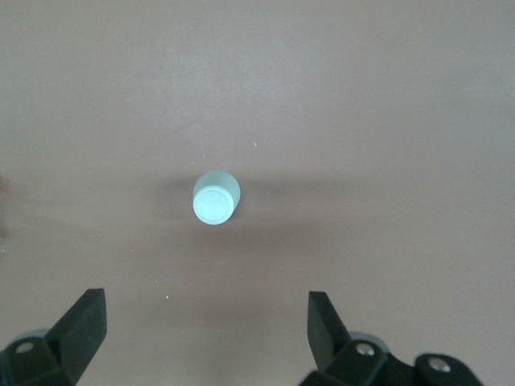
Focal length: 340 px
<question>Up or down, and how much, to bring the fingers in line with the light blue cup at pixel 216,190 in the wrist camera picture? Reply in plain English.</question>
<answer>The light blue cup at pixel 216,190 is 0.1 inches up.</answer>
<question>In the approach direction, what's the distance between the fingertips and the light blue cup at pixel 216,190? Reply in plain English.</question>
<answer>12.2 inches.</answer>
